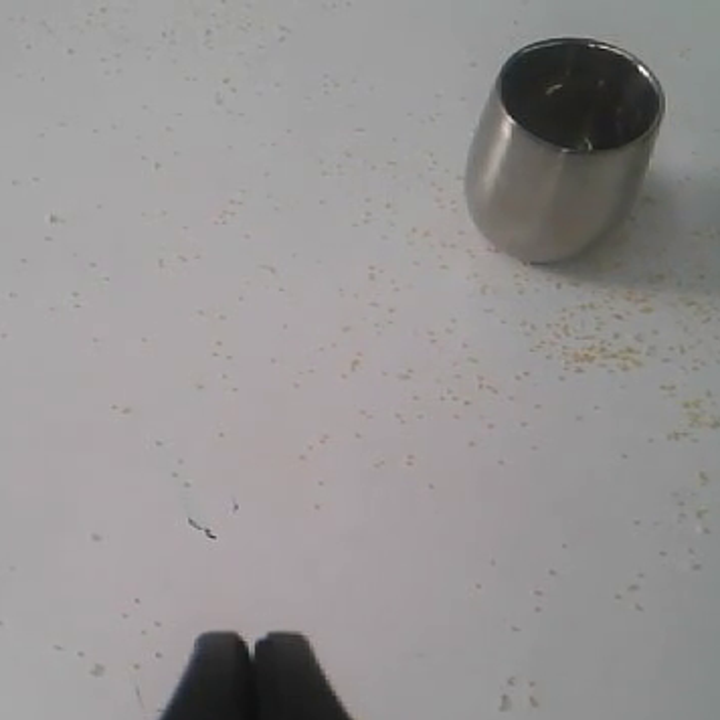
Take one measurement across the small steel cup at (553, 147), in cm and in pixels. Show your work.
Actual size ≈ 6.9 cm
Edges: (479, 121), (641, 179)
Size in the image = √((641 - 479)² + (179 - 121)²) = 172 px
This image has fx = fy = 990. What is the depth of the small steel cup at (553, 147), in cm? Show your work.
Distance from the camera = focal length × actual size / size in the image = 990 × 6.9 / 172 = 39.7 cm
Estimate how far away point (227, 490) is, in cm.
40.7
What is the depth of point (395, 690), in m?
0.36
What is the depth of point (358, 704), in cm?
36.1
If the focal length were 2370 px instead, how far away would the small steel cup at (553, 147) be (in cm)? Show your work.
Distance from the camera = focal length × actual size / size in the image = 2370 × 6.9 / 172 = 95.1 cm
